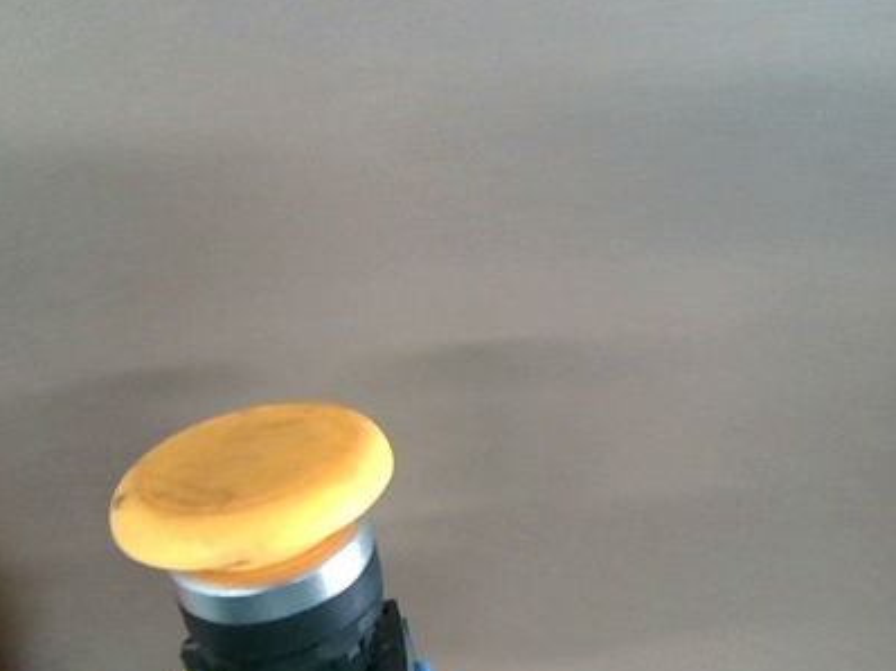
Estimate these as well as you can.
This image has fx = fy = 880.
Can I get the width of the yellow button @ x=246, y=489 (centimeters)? The physical width of the yellow button @ x=246, y=489 comes out to 3.5cm.
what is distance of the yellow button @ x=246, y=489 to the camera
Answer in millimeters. Measured from the camera, the yellow button @ x=246, y=489 is 113mm away.
